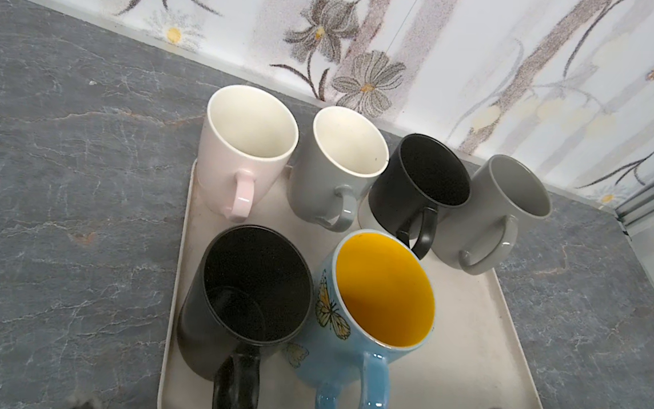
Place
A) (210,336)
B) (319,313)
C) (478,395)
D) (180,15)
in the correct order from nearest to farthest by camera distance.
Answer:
(210,336) < (319,313) < (478,395) < (180,15)

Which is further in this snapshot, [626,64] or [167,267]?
[626,64]

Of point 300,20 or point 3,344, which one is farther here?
point 300,20

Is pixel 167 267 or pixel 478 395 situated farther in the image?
pixel 478 395

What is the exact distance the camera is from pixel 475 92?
0.603 metres

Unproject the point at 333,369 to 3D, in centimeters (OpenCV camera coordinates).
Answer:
(0.3, 10.9, 27.0)

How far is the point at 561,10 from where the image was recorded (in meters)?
0.524

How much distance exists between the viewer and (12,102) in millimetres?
332

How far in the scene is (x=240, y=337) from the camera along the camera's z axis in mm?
217

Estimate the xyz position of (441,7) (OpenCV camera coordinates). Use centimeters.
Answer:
(14.1, -23.4, 50.8)

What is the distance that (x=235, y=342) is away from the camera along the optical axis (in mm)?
222

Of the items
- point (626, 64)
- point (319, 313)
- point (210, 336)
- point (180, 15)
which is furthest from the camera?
point (626, 64)

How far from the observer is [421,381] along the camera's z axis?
0.372 meters

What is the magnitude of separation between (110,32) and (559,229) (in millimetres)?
688

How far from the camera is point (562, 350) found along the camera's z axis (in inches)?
19.27

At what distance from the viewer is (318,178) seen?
13.92 inches

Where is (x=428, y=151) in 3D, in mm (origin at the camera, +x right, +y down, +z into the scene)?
(105, -53, 423)

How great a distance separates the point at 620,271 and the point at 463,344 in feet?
1.267

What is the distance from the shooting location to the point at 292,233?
397 mm

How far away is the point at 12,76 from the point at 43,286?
0.713 ft

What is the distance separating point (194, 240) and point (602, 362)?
509 millimetres

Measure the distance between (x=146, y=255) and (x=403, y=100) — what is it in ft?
1.434

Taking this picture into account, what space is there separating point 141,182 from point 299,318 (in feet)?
0.680
